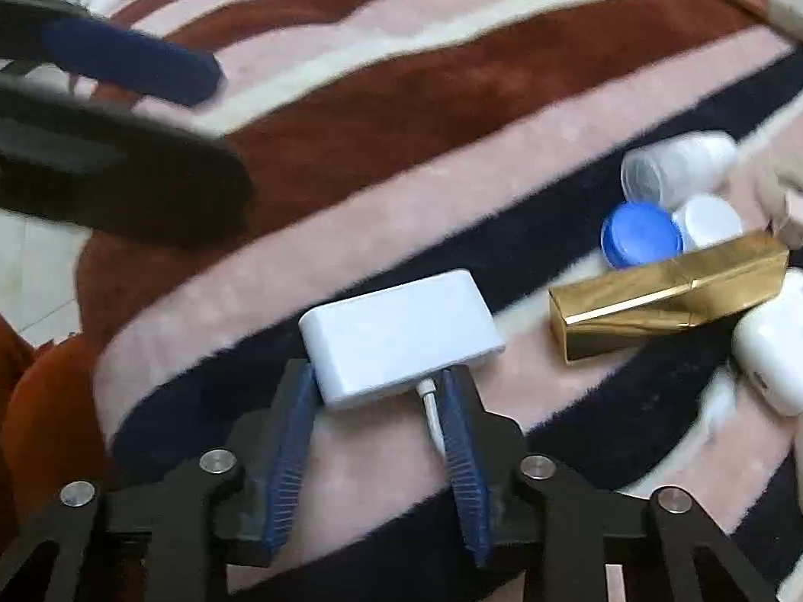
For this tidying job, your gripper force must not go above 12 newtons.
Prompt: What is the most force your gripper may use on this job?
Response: 12 newtons

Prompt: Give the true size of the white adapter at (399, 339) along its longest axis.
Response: roughly 5.1 cm

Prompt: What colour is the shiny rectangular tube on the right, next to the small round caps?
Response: The shiny tube is gold.

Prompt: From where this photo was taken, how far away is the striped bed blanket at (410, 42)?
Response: roughly 23.1 cm

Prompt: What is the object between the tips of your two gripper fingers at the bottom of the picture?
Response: It is a white, rounded block-shaped device with a thin cable attached.

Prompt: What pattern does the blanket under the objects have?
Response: Wavy stripes

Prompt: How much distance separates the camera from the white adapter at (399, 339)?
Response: roughly 12.2 cm

